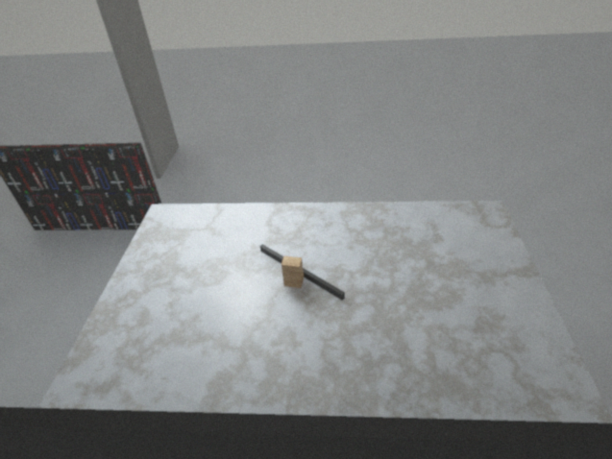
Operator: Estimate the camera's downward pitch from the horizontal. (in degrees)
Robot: 40
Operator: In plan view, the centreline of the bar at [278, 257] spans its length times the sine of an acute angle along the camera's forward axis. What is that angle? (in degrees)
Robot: 41
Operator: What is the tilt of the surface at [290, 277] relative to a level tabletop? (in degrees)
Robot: 90
